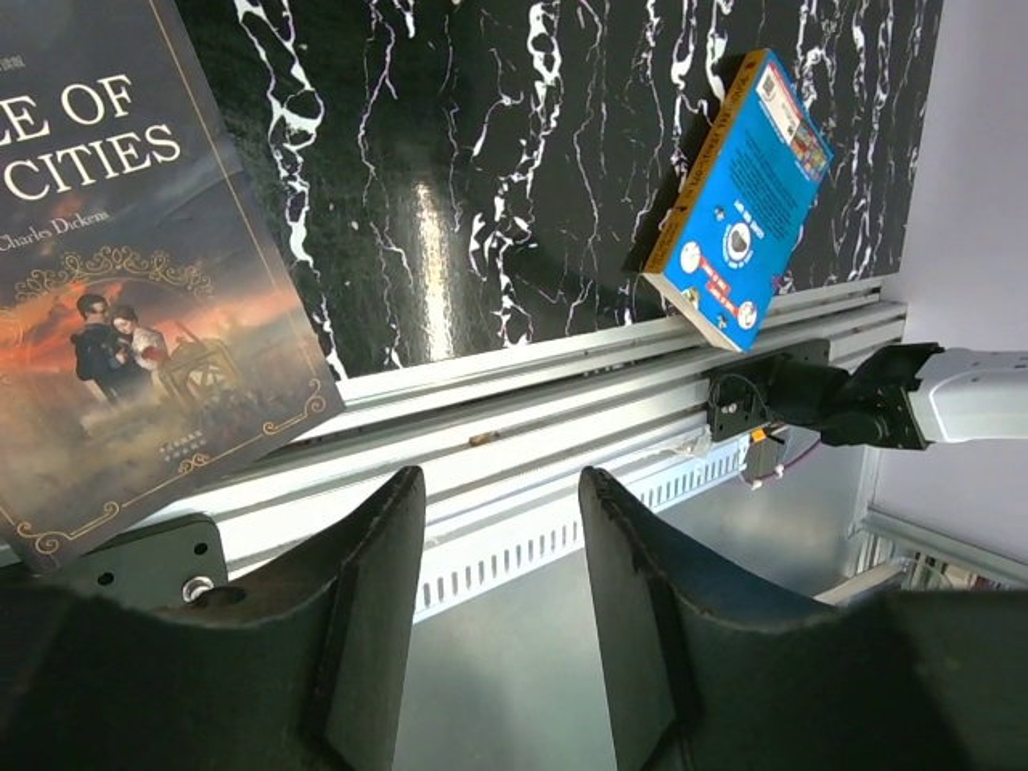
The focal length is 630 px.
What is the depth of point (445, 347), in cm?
37.7
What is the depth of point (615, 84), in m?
0.411
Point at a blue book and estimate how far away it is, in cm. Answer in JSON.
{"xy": [730, 233], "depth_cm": 49.0}
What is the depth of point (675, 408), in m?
0.533
